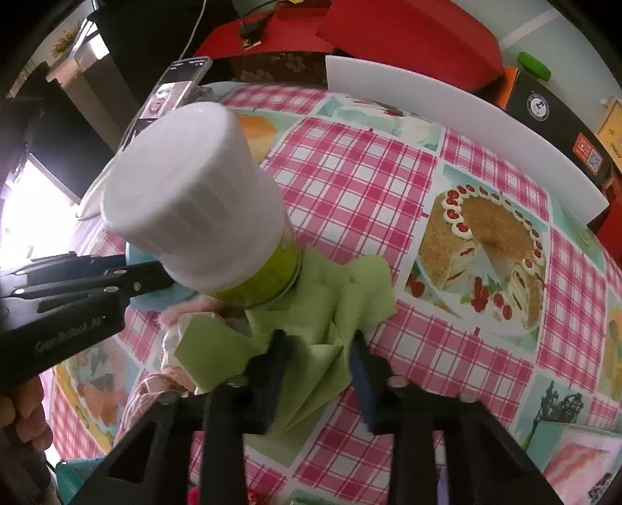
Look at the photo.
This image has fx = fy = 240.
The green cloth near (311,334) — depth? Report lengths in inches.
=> Somewhere near 4.7 inches.
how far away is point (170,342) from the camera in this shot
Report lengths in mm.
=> Roughly 114 millimetres.
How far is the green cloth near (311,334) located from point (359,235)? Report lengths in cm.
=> I'd say 6.8 centimetres.
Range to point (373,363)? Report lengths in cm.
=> Close to 9.1 centimetres.
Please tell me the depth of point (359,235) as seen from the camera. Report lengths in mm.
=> Point (359,235) sits about 146 millimetres away.
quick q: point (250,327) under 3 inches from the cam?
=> No.
